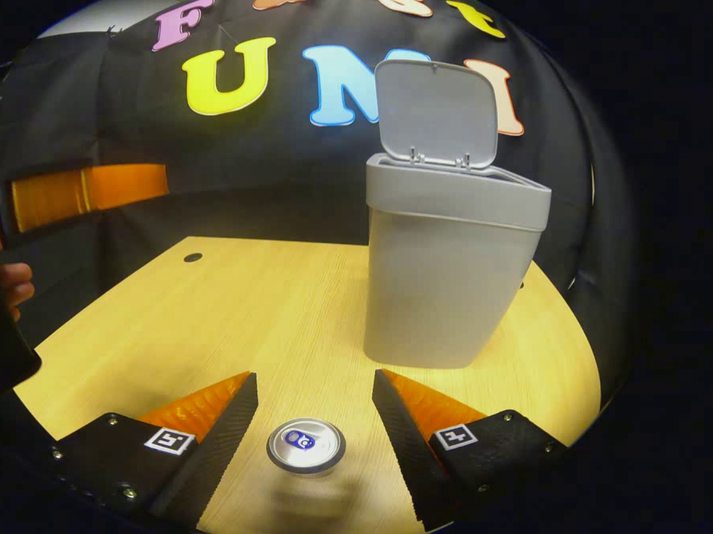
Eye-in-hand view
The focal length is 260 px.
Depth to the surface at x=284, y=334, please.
35.8 centimetres.
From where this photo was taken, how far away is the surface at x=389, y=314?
28.5 centimetres.
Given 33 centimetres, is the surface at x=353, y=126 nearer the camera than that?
No.
